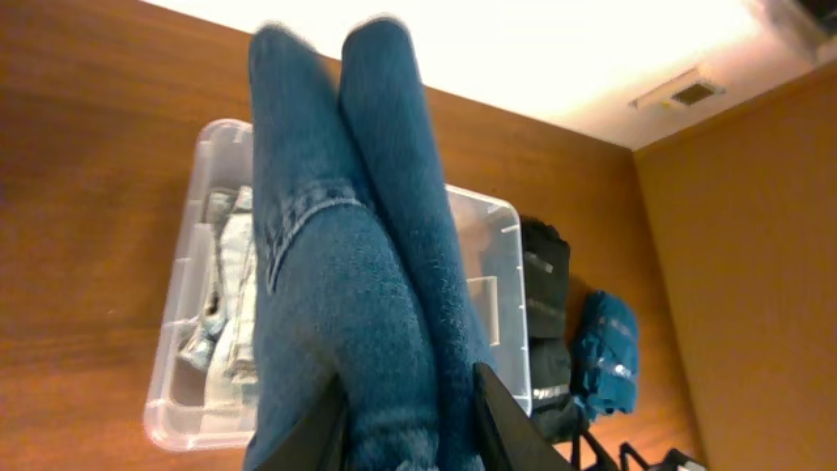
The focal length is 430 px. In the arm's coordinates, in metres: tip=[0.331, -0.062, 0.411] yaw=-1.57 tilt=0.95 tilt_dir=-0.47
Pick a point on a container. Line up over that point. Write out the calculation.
Container: pixel (175, 414)
Where the gripper would land: (416, 387)
Error right in the image ≈ -0.023 m
Error up in the image ≈ -0.019 m
Image right, in the arm's axes = (cos(yaw), sin(yaw)) = (cos(-1.57), sin(-1.57)) = (0.001, -1.000)
Image up, in the arm's axes = (-sin(yaw), cos(yaw)) = (1.000, 0.001)
Move = error right × image right + error up × image up = -0.023 × (0.001, -1.000) + (-0.019) × (1.000, 0.001) = (-0.019, 0.023) m
Goal = tip + move = (0.331, -0.062) + (-0.019, 0.023) = (0.312, -0.039) m
Distance to move = √((-0.019)² + 0.023²) = 0.030 m
Already lined up (within 0.02 m)? 0.030 ≥ 0.02, so no
